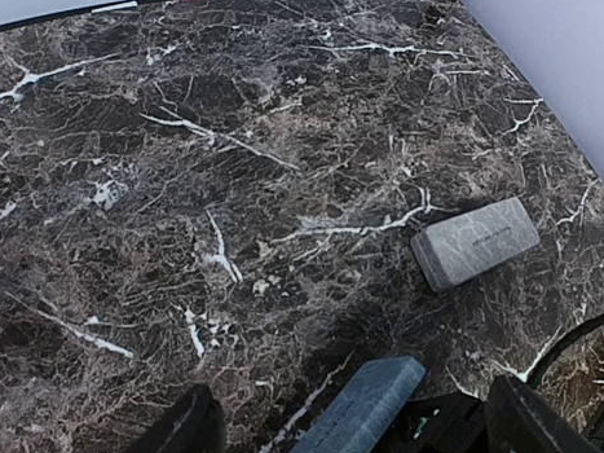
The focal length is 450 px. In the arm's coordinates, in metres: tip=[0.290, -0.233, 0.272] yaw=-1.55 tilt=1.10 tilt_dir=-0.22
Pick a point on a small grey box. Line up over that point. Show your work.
Small grey box: pixel (459, 246)
Spot straight below the gripper: (213, 430)
Error right in the image ≈ 0.218 m
Error up in the image ≈ 0.182 m
Image right, in the arm's axes = (cos(yaw), sin(yaw)) = (cos(-1.55), sin(-1.55)) = (0.021, -1.000)
Image up, in the arm's axes = (-sin(yaw), cos(yaw)) = (1.000, 0.021)
Move = error right × image right + error up × image up = 0.218 × (0.021, -1.000) + 0.182 × (1.000, 0.021) = (0.187, -0.214) m
Goal = tip + move = (0.290, -0.233) + (0.187, -0.214) = (0.477, -0.447) m
Distance to move = √(0.187² + (-0.214)²) = 0.284 m
Lined up to begin with (within 0.02 m)? 0.284 ≥ 0.02, so no
